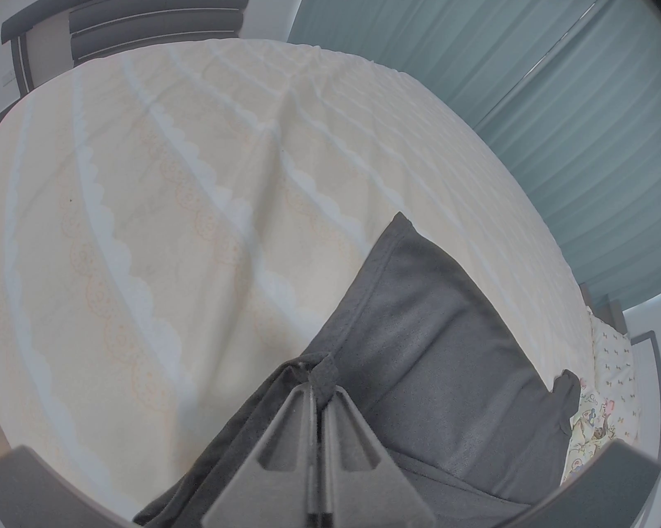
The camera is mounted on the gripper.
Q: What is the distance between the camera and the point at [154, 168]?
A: Approximately 121mm.
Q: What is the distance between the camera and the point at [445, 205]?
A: Approximately 261mm.
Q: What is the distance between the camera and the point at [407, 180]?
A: Approximately 243mm.
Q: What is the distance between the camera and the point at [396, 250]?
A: Approximately 170mm.
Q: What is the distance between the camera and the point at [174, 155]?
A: Approximately 132mm.
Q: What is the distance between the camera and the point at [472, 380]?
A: Approximately 146mm.
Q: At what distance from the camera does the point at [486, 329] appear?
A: I'd estimate 184mm.
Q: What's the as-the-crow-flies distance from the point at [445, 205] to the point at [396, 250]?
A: Roughly 151mm in a straight line.
